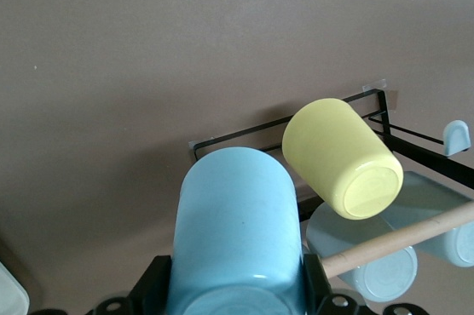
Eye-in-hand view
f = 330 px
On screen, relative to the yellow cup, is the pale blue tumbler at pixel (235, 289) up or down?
down

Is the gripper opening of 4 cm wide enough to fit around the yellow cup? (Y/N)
N

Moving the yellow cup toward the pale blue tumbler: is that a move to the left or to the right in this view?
left

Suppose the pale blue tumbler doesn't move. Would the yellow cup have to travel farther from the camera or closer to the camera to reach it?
closer

